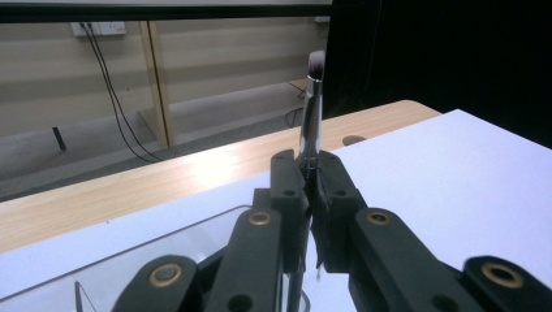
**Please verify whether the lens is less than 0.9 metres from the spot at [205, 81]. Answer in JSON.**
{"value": false}

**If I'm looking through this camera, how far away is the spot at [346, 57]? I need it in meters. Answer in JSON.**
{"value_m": 1.3}

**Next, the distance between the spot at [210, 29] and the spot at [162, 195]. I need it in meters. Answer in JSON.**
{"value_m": 1.2}

